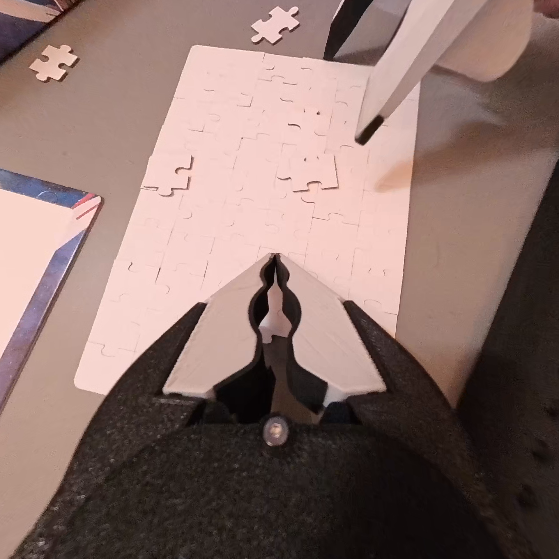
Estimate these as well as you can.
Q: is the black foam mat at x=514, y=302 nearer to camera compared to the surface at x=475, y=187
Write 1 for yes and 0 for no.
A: 1
